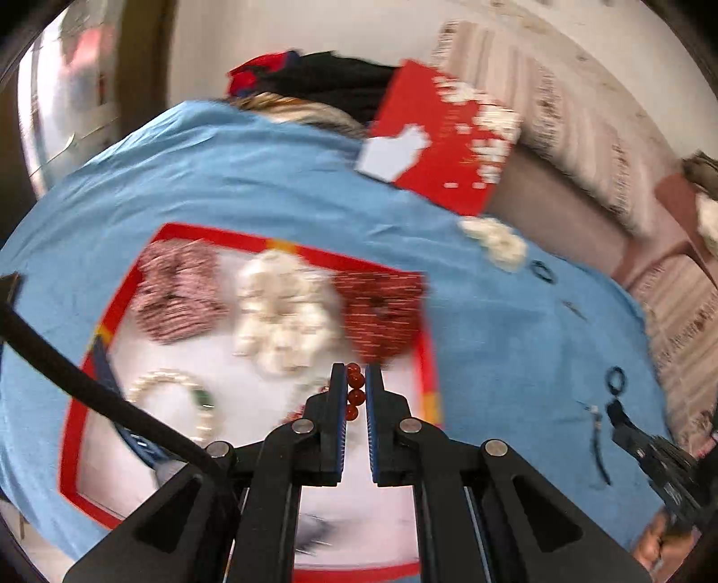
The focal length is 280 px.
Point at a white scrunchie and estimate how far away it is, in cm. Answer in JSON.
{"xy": [285, 326], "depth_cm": 18.5}
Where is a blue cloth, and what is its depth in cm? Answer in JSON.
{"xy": [519, 363], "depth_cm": 27.9}
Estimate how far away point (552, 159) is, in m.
0.412
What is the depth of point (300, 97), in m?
0.499
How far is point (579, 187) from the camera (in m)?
0.449
